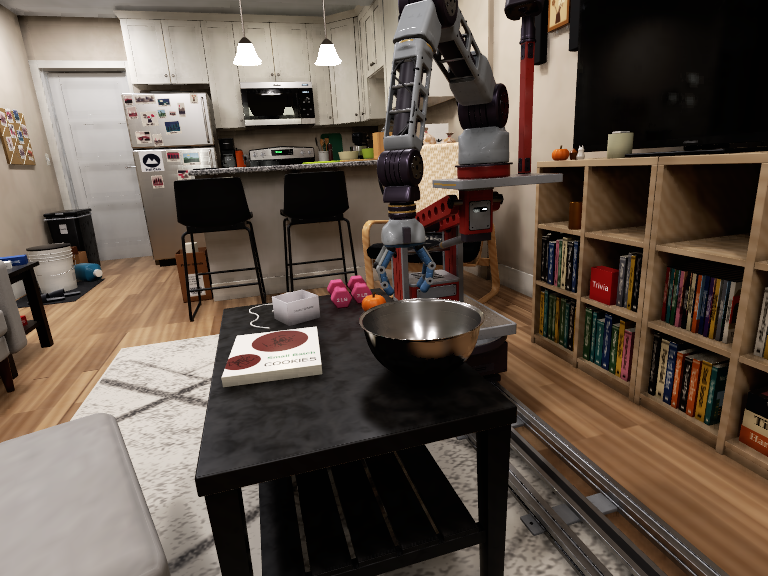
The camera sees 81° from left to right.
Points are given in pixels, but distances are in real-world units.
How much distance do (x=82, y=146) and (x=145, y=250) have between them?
4.107 ft

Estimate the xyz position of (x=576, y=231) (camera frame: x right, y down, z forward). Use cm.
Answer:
(77.6, -22.8, 180.0)

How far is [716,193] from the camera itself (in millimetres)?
1471

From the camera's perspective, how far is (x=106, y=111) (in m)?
4.812

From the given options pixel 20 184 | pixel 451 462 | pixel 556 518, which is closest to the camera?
pixel 556 518

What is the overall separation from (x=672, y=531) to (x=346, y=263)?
272.3cm

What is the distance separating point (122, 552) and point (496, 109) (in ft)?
4.194

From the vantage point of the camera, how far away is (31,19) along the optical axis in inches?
171.85

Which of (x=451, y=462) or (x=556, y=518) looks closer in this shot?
(x=556, y=518)

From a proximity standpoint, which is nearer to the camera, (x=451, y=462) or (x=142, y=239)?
(x=451, y=462)

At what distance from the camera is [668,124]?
1524 millimetres

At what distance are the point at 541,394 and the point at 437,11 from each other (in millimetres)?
1356

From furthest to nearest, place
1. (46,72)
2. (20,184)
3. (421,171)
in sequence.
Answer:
(46,72) → (20,184) → (421,171)

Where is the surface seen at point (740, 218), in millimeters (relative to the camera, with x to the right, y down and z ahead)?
(1219, -238, 1528)

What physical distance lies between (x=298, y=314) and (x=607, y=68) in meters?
1.522

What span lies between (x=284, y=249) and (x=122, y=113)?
3.079m

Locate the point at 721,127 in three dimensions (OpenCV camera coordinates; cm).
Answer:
(102.5, -48.8, 135.7)

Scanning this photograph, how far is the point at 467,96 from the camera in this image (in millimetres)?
1227

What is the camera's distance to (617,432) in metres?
1.459

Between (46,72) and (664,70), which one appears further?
(46,72)

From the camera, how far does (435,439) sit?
2.542 ft

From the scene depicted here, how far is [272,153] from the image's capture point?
5.182 metres

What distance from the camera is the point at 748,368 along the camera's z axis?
126.1 centimetres
